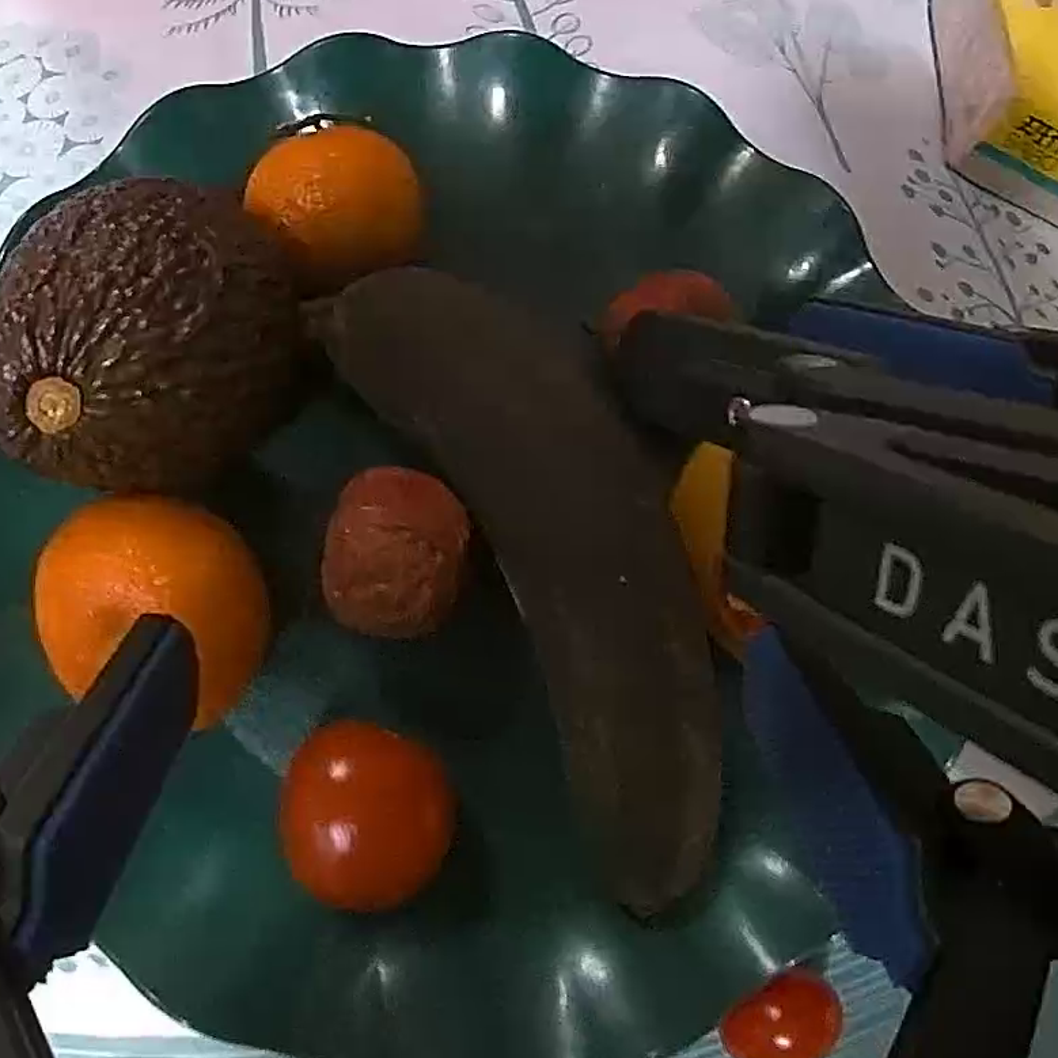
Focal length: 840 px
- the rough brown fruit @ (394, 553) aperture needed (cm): 2.5
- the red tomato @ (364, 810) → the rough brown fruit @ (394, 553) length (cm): 4.7
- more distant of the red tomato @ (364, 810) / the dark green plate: dark green plate
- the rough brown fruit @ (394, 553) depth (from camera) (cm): 14.6
